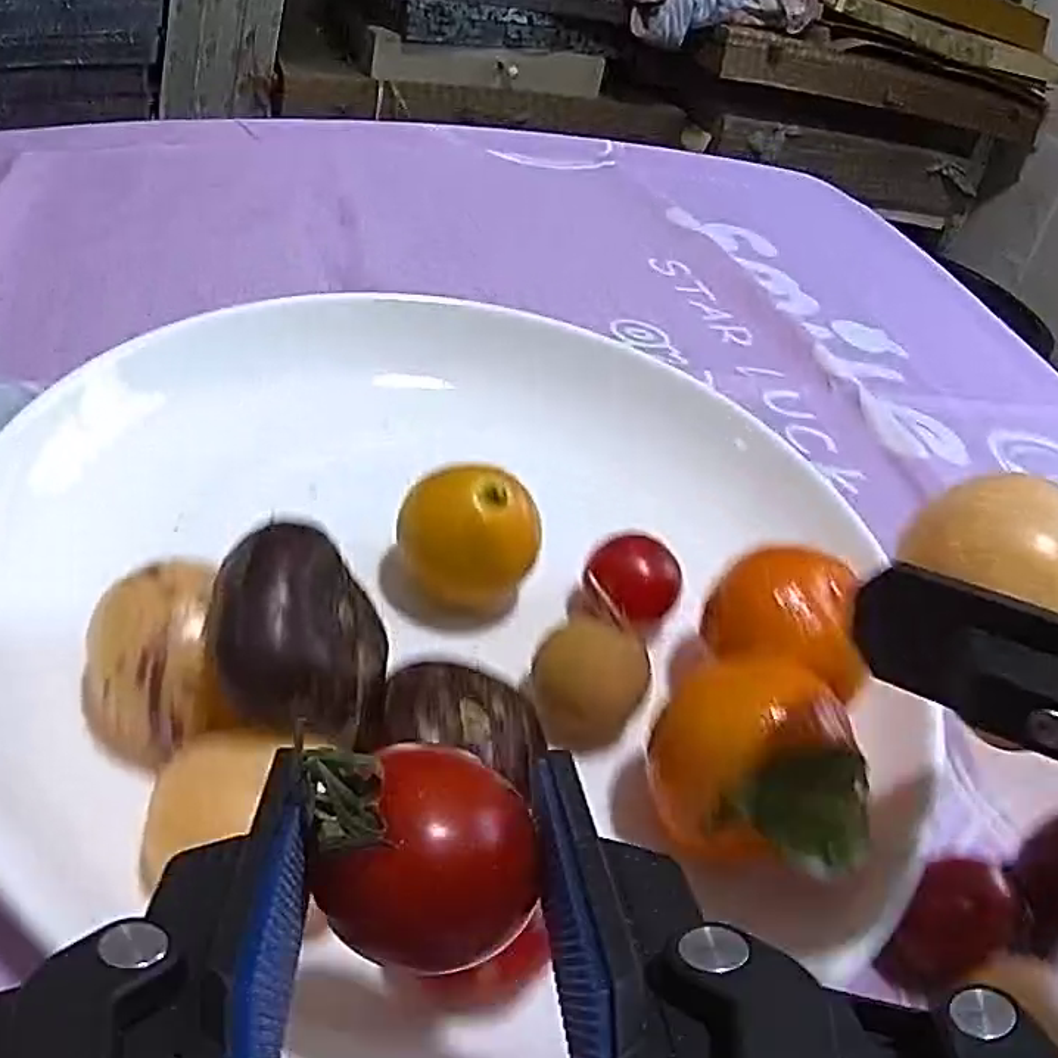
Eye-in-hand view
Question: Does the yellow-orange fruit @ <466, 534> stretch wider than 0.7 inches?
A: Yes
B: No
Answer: A: Yes

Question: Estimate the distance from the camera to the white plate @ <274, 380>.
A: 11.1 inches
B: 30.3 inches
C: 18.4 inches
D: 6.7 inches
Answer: A: 11.1 inches

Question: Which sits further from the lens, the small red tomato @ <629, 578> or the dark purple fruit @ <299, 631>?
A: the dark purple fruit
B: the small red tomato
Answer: B: the small red tomato

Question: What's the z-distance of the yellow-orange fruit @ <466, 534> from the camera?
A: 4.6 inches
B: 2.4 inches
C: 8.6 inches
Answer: C: 8.6 inches

